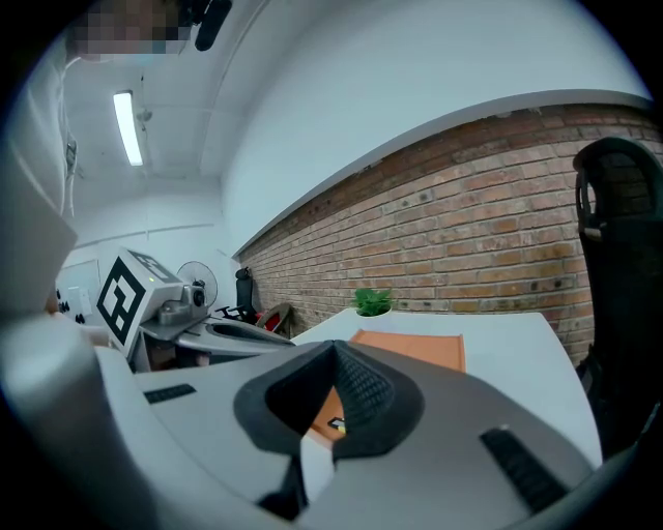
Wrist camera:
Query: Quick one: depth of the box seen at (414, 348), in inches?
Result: Its depth is about 10.9 in.
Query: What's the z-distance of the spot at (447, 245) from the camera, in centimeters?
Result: 56.1 cm or so.
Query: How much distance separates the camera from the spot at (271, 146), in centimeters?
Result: It's about 109.6 cm away.
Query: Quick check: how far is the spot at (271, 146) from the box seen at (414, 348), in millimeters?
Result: 1581 mm or so.
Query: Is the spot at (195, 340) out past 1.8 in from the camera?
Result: Yes
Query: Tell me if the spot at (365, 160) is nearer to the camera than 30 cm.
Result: No
